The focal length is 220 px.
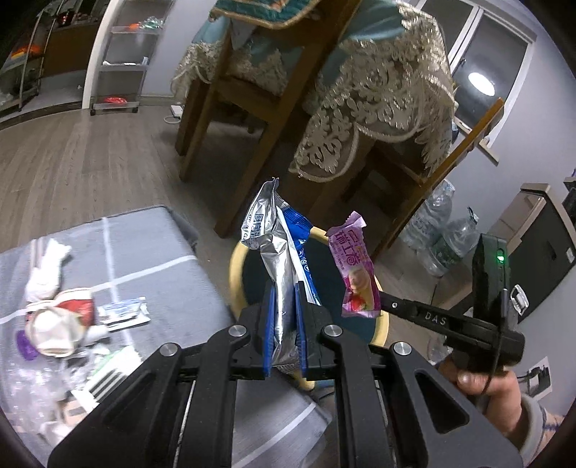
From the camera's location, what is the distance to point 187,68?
0.613 meters

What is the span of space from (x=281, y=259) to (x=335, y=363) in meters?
0.074

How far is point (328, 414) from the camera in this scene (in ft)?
0.665

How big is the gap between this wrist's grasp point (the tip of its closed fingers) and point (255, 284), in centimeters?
15.7

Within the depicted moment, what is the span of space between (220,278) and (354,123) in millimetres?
482

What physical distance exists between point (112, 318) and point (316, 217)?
42.5cm

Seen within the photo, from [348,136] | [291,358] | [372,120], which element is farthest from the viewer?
[348,136]

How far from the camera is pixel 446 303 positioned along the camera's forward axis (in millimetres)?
775

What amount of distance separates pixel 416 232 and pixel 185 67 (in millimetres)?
1487

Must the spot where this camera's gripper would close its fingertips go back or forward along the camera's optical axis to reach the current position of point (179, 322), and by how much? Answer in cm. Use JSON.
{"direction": "forward", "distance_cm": 8.6}

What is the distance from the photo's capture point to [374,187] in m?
1.517

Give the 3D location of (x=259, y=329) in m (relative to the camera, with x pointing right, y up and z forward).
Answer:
(-0.010, -0.037, 0.083)

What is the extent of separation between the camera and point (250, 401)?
0.185 metres

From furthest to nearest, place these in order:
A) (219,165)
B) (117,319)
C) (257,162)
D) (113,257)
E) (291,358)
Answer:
(219,165) → (257,162) → (113,257) → (117,319) → (291,358)

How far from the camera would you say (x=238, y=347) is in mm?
73

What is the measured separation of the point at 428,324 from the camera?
0.140 meters

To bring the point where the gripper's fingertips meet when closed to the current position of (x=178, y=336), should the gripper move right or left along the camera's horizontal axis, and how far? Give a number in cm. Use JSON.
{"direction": "left", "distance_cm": 11.7}

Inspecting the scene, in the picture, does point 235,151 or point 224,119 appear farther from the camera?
point 224,119

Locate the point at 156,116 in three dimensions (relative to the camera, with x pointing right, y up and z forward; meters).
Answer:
(-0.809, 0.745, 1.067)

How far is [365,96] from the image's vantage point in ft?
1.020

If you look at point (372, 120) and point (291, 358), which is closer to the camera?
point (291, 358)

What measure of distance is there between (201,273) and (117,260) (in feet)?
0.388

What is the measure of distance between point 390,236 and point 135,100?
168.7cm

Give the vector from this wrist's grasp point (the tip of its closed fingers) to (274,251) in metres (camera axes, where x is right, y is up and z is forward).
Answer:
(-0.006, 0.025, 0.005)

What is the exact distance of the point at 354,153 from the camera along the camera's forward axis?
36.7 cm

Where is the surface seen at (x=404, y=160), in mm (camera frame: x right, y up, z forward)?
(464, 293, 739)

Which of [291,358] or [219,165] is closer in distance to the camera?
[291,358]
